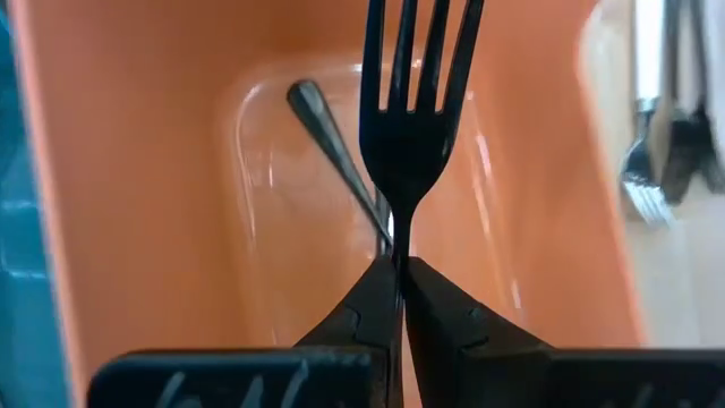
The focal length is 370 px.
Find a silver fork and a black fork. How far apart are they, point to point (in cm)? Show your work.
Silver fork: at (655, 45), depth ~ 25.1 cm
Black fork: at (406, 137), depth ~ 9.3 cm
Offset in the image plane ~ 21.2 cm
Depth offset = 25.1 - 9.3 = 15.8 cm
Total distance = sqrt(offset in the image plane**2 + depth offset**2) = sqrt(21.2**2 + 15.8**2) = 26.4 cm
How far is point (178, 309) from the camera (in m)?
0.126
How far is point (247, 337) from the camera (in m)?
0.182
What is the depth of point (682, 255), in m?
0.235
